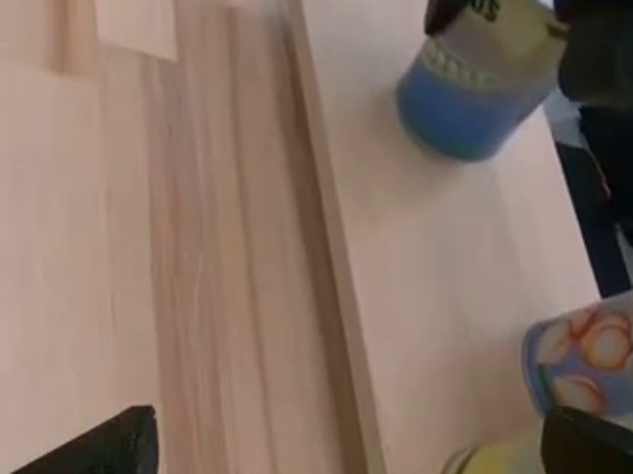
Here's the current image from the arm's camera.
How much lateral travel brings the tool tip in line with the blue-labelled can at column 481, row 78?
=> right by 7.2 cm
Determine, in the wrist camera frame, whether the TCP must shift up or down to point straight at the blue-labelled can at column 481, row 78.
=> up
From the fingertips, how far forward (along the gripper axis) is the blue-labelled can at column 481, row 78?
=> about 21.4 cm
